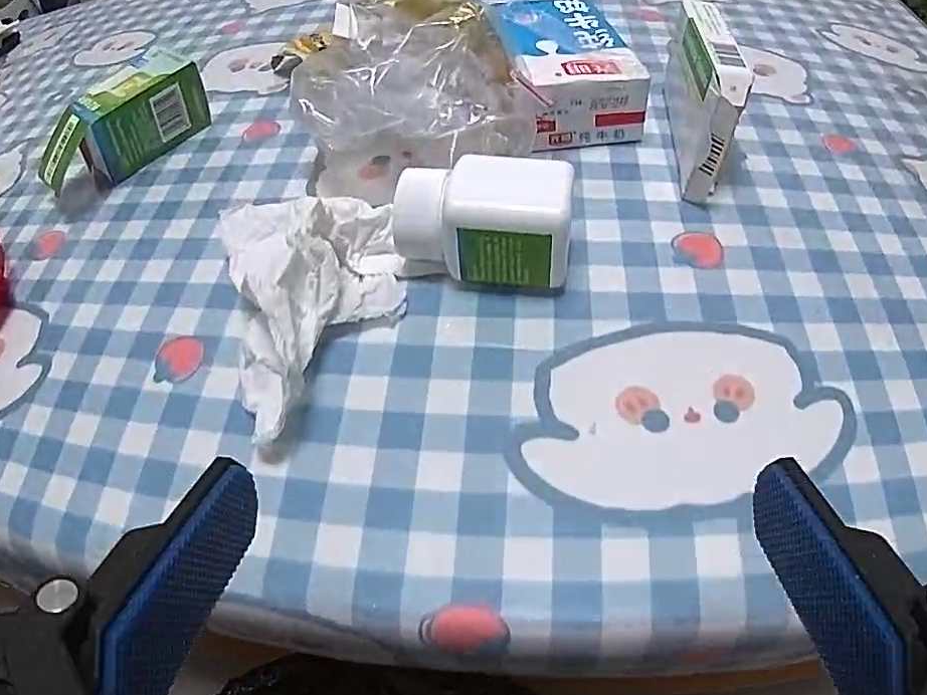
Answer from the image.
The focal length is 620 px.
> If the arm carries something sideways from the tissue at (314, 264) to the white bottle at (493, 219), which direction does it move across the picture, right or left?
right
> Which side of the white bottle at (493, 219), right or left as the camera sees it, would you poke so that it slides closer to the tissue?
right
